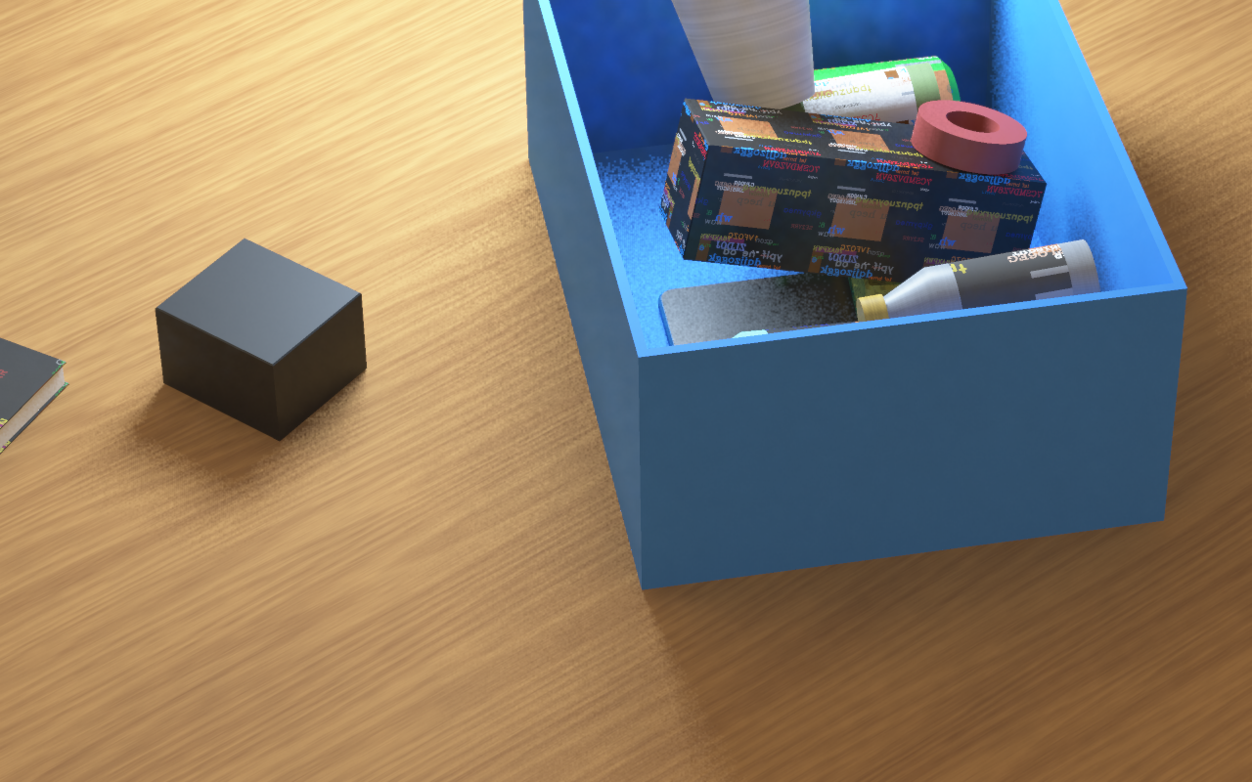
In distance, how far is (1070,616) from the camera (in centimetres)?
222.7

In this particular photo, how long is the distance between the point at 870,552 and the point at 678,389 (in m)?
0.176

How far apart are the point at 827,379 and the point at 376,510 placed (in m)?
0.292

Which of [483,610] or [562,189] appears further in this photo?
[562,189]

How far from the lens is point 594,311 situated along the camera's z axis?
2.304 meters

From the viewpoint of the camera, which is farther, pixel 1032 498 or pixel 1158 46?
pixel 1158 46

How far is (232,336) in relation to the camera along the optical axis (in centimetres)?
232.6

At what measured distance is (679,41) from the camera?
2500 millimetres

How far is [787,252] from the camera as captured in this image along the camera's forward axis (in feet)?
7.604

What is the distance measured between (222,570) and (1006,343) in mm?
458

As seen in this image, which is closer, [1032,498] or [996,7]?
[1032,498]

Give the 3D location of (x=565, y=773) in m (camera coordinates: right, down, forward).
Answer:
(-0.032, 0.203, 2.142)

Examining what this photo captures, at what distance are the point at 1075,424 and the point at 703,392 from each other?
216 millimetres

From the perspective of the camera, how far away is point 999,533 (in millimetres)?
2268

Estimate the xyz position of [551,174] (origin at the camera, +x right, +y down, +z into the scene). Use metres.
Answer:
(-0.045, -0.130, 2.432)

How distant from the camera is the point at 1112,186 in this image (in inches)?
89.81

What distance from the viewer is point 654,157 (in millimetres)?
2540
